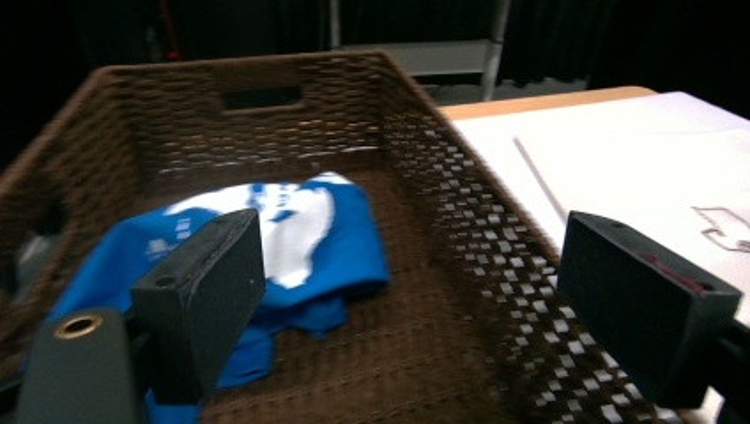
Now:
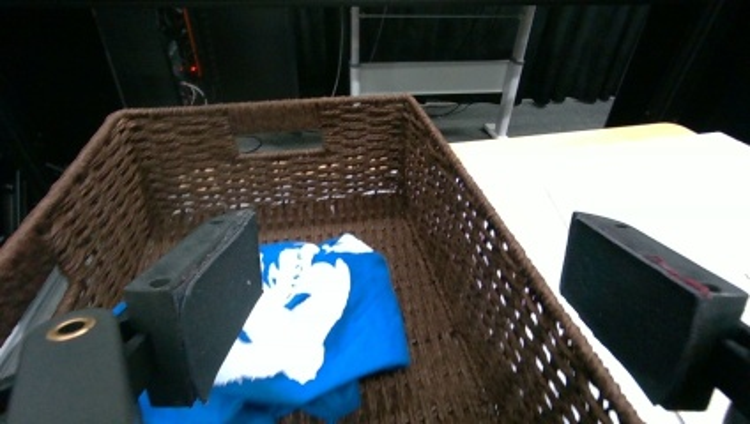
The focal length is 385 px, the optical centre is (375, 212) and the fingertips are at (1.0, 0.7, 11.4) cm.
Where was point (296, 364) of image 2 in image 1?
[284, 272]
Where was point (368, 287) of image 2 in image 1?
[350, 214]
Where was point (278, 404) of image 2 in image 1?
[268, 312]
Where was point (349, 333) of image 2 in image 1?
[333, 251]
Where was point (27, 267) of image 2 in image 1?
[28, 194]
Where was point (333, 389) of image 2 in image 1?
[318, 296]
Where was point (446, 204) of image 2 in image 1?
[426, 150]
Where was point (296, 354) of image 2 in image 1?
[284, 263]
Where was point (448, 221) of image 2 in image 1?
[427, 165]
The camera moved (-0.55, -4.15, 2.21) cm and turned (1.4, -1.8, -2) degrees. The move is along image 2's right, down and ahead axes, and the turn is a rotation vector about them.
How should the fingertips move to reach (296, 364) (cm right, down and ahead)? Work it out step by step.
Same point in image 1: (284, 272)
Lens distortion: small
Without the rotation = (284, 272) rotated by (-1.4, 1.8, 2) degrees = (294, 278)
Parallax in y = 278 − 364 = -86 px
Pixels from centre = 278 − 212 = 66 px
Depth = (focal length × move down − pixels from centre × move ahead) / parallax = (385 × (-4.15) − 66 × 2.21) / (-86) = (-1597.75 − 145.86) / (-86) = -1743.61 / (-86) = 20.3 cm
Right of the camera = (x − centre x) × depth / focal length = (296 − 375) × 20.3 / 385 = -4.2 cm
Down from the camera = (y − centre y) × depth / focal length = (364 − 212) × 20.3 / 385 = 8.0 cm
From the fingertips = (right, down, depth) − fingertips = (-4.2, 8.0, 20.3) − (1.0, 0.7, 11.4) = (-5.2, 7.3, 8.9) cm
Between the fingers? no
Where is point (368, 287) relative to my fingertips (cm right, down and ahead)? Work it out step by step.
Same point in image 1: (350, 214)
Lens distortion: small
Without the rotation = (350, 214) rotated by (-1.4, 1.8, 2) degrees = (362, 223)
Parallax in y = 223 − 287 = -64 px
Pixels from centre = 223 − 212 = 11 px
Depth = (focal length × move down − pixels from centre × move ahead) / parallax = (385 × (-4.15) − 11 × 2.21) / (-64) = (-1597.75 − 24.31) / (-64) = -1622.06 / (-64) = 25.3 cm
Right of the camera = (x − centre x) × depth / focal length = (368 − 375) × 25.3 / 385 = -0.5 cm
Down from the camera = (y − centre y) × depth / focal length = (287 − 212) × 25.3 / 385 = 4.9 cm
From the fingertips = (right, down, depth) − fingertips = (-0.5, 4.9, 25.3) − (1.0, 0.7, 11.4) = (-1.5, 4.2, 13.9) cm
Between the fingers? no
